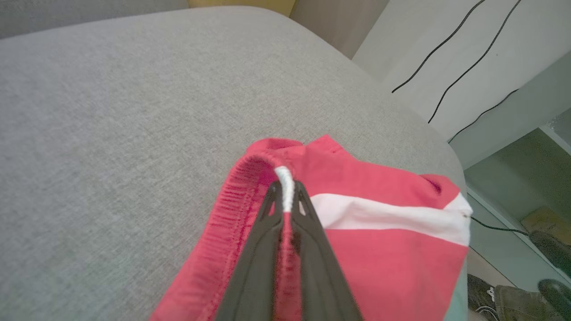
- So how far away from us is point (62, 191) in this picture?
- ~10.6 cm
- How far is point (288, 133) located from point (112, 220)?
- ~14.5 cm
- How far from the camera would you say point (112, 220) is?
- ~10.8 cm
- For point (451, 92) and point (398, 152), which is farther from the camera?
- point (451, 92)
- Now find how far point (45, 147) is from point (62, 191).
- ~3.2 cm
